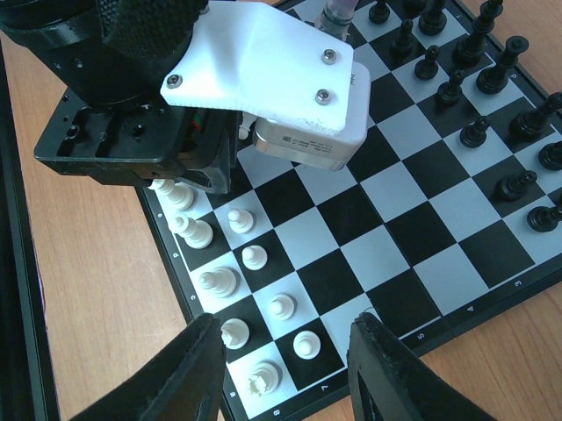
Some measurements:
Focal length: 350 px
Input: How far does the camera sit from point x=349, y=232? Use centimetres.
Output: Approximately 22.1 cm.
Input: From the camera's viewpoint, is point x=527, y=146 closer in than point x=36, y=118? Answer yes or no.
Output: yes
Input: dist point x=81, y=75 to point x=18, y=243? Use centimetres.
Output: approx 23.5 cm
